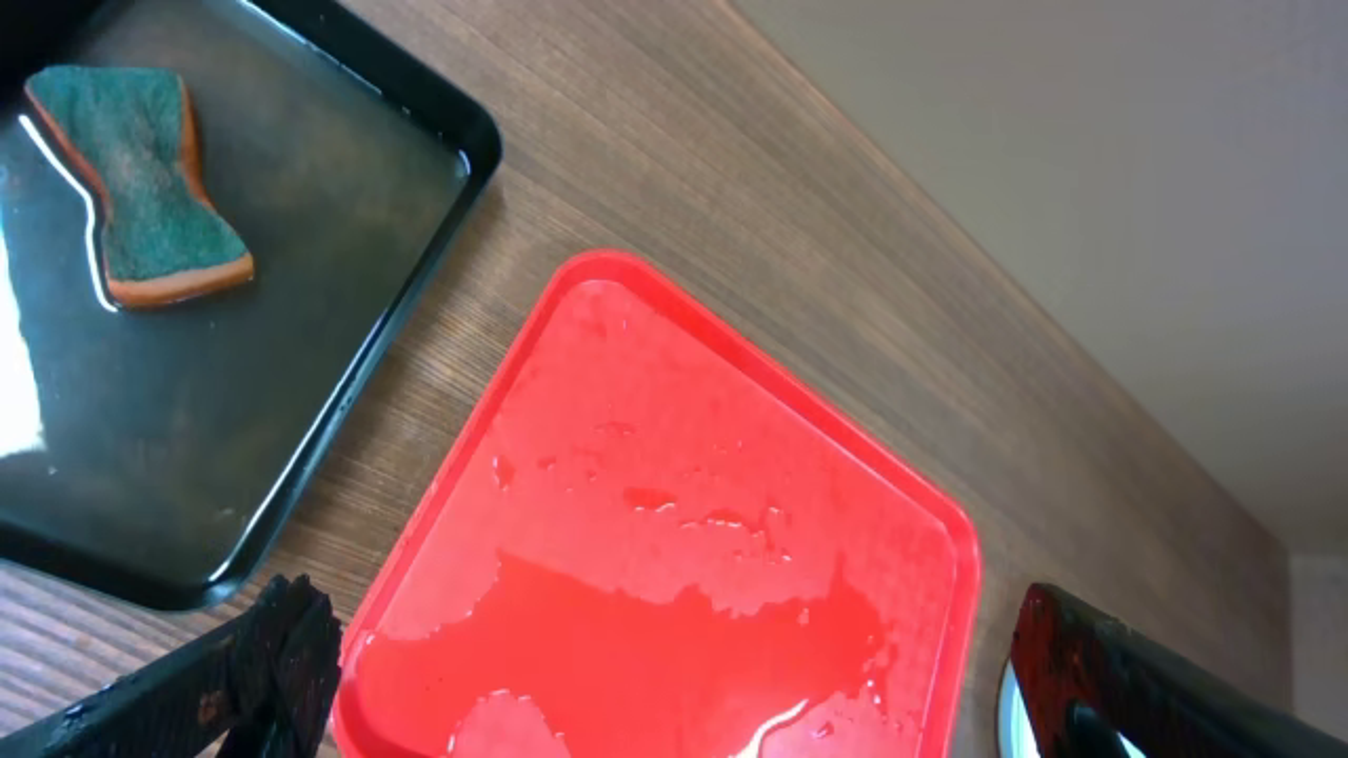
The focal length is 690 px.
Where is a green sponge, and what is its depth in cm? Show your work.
Position in the image: (144, 188)
Edges: (92, 67), (183, 299)
Size in pixels = √((183 − 92)² + (299 − 67)²) = 249 px
Real size ≈ 9.5 cm
Distance from the camera = focal length × real size / size in pixels = 690 × 9.5 / 249 = 26.3 cm
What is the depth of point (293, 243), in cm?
32.8
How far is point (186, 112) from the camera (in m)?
0.29
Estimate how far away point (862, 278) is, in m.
0.56
